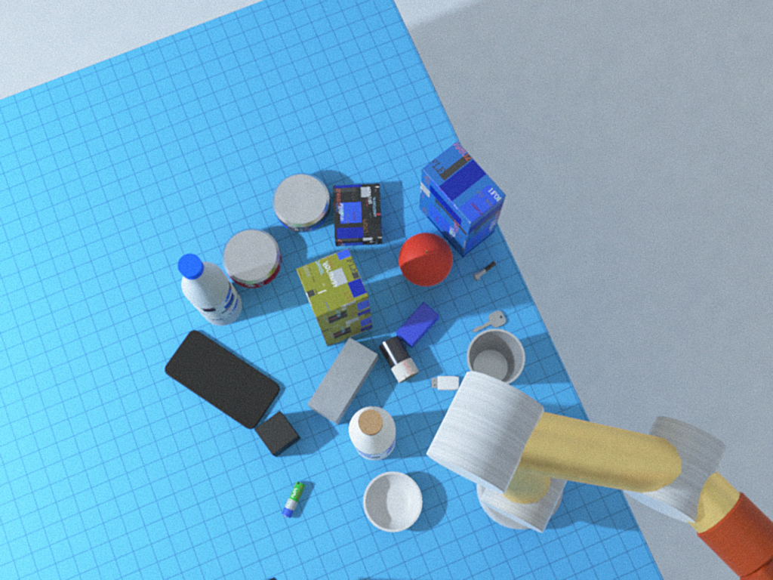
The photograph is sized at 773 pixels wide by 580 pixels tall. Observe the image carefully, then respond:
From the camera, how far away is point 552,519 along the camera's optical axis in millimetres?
1373

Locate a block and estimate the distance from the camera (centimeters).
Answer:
(277, 433), 136.2 centimeters

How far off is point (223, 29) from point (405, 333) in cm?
57.5

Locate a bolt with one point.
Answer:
(484, 270)

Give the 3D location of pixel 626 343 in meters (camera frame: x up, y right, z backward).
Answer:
(-0.120, 0.533, -2.183)

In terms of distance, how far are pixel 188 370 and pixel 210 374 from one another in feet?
0.11

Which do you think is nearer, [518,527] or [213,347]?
[518,527]

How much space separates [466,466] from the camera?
97.8cm

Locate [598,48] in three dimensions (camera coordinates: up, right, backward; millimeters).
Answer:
(579, 510, -2355)

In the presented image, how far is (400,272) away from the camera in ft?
4.79

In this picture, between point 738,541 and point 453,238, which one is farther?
point 453,238

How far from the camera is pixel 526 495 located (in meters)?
1.19

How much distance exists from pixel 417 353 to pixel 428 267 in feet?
0.43

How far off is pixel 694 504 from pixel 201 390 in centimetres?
69.0

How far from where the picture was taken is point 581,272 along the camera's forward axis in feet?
7.29

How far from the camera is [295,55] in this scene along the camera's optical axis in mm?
1548

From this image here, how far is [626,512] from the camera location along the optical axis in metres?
1.38

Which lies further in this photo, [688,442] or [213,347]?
[213,347]

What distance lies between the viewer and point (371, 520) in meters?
1.35
